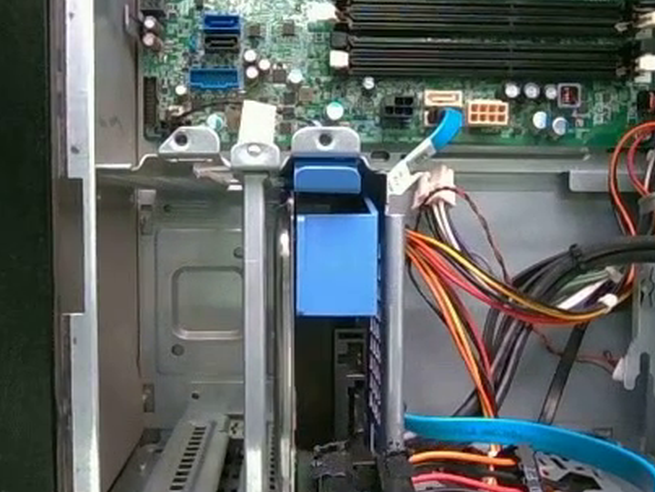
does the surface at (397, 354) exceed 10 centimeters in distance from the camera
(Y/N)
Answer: Y
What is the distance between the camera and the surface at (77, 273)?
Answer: 15.3 centimeters
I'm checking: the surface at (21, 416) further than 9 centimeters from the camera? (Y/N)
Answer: Y
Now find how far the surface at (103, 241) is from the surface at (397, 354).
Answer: 13.4 centimeters
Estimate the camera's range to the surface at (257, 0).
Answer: 30.1 centimeters
